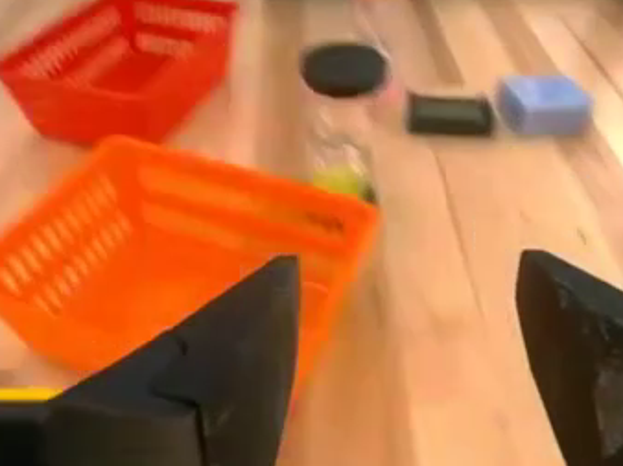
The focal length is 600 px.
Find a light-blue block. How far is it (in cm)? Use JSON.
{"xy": [544, 104], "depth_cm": 43.3}
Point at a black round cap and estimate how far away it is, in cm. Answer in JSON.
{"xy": [343, 69], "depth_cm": 31.0}
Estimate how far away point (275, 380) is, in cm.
8.4
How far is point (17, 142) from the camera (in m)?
0.410
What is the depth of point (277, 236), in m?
0.310
